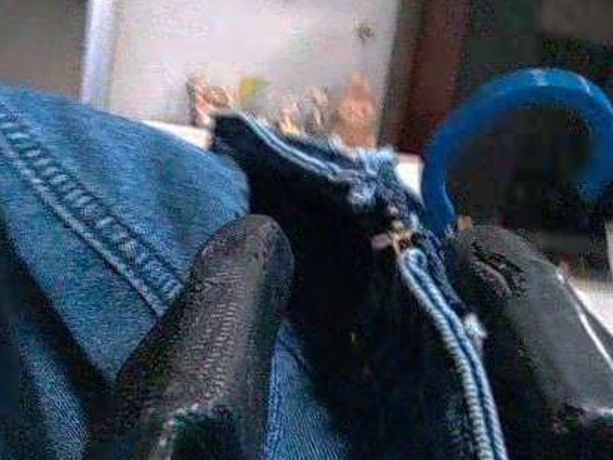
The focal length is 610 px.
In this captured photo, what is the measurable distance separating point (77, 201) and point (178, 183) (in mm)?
21

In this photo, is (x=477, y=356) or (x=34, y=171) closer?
(x=477, y=356)

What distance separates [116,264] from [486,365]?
7.5 cm

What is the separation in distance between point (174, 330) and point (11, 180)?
0.242 feet

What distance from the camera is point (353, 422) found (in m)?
0.111

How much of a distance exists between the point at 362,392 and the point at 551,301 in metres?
0.051

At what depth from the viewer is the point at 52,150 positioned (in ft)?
0.418

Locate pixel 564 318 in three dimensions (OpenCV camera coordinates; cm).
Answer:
(2.9, 1.0, 6.8)

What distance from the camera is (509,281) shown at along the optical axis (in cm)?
7.5

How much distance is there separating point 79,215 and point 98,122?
0.025 metres

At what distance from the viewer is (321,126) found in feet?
4.896

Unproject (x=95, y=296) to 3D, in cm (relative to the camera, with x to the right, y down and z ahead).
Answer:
(-4.2, 1.3, 11.9)

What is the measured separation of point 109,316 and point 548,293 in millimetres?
82

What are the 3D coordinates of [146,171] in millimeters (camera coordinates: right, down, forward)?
(-35, -13, 130)

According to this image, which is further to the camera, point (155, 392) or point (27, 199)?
point (27, 199)

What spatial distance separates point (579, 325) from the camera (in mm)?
67

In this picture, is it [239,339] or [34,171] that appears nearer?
[239,339]

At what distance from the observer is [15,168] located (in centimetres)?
12.4

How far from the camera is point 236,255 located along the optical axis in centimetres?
8.2

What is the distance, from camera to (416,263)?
0.100 m

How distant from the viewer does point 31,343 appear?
0.413 ft
